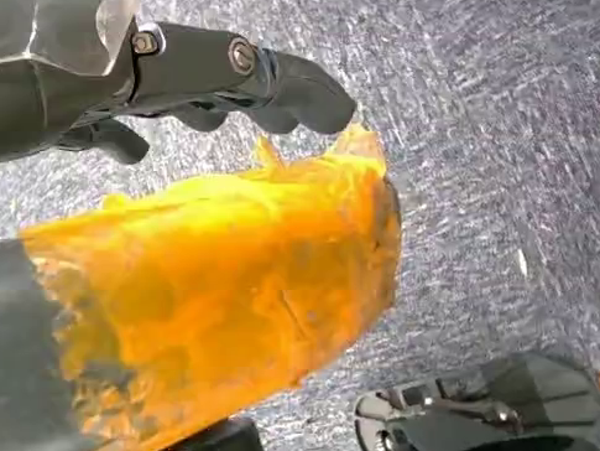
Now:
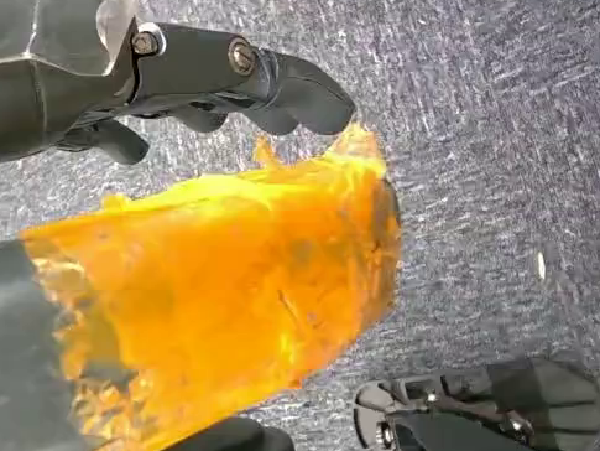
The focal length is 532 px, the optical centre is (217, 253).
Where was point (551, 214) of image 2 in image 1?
[526, 212]
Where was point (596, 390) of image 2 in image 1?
[589, 381]
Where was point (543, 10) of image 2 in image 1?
[497, 19]
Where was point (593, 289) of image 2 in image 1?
[574, 280]
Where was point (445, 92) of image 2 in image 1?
[414, 103]
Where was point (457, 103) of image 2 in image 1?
[425, 113]
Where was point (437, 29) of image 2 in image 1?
[400, 44]
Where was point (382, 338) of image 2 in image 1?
[377, 348]
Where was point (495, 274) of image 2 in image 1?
[479, 274]
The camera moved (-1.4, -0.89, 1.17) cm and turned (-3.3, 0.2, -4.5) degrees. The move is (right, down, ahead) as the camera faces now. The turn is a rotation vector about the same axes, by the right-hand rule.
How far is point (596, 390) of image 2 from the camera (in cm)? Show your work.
Same point in image 1: (589, 381)
Lens distortion: too large to triangulate
Depth by eye ≈ 43.1 cm
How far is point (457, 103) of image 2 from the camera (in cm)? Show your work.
Same point in image 1: (425, 113)
Lens distortion: small
Corrected for the turn = (425, 113) rotated by (3.3, -0.2, 4.5) degrees = (438, 97)
Shift in x = 438 - 457 = -19 px
Pixels from centre = 438 - 217 = 221 px
Depth = (focal length · move right - pixels from centre · move ahead) / shift = (532 · (-1.4) - 221 · 1.17) / (-19) = (-744.8 - 258.57) / (-19) = -1003.37 / (-19) = 52.8 cm
